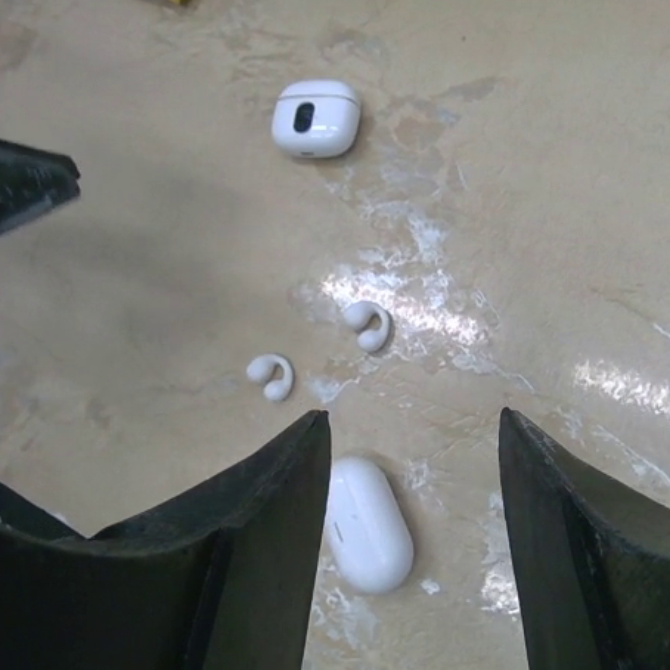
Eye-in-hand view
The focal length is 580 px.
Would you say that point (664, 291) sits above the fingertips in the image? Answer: yes
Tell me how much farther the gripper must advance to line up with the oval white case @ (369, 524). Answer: 3.0 cm
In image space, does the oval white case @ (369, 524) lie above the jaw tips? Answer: no
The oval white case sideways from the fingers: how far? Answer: 2.1 cm left
